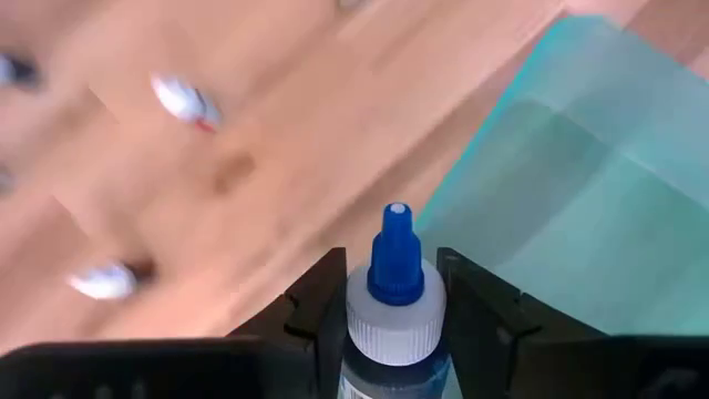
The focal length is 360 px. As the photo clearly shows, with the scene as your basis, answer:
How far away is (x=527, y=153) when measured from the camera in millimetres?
215

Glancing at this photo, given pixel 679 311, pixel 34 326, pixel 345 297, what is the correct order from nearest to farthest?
1. pixel 345 297
2. pixel 679 311
3. pixel 34 326

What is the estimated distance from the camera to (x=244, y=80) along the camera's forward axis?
0.759ft

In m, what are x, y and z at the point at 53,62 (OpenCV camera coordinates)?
(-0.209, -0.094, 0.242)

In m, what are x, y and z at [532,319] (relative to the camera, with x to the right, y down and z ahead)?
(0.030, 0.021, 0.063)

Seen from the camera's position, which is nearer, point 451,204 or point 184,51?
point 451,204

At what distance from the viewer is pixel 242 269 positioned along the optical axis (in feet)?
0.73

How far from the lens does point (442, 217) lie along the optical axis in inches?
8.48

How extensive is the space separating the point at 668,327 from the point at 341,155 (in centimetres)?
21.1

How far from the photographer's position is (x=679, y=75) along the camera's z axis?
211 mm

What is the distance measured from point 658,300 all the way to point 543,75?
5.74 inches

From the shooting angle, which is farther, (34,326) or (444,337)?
(34,326)

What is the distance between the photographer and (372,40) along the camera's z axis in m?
0.23

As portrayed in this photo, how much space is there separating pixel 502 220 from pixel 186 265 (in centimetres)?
19.5

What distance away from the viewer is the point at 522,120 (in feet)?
0.71

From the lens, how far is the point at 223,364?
3.6cm

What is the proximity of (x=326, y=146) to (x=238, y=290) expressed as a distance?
0.10 meters

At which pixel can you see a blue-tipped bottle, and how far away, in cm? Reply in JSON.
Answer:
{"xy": [396, 299], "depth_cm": 8.5}

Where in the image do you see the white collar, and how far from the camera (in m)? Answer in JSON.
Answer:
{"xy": [396, 321], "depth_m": 0.083}
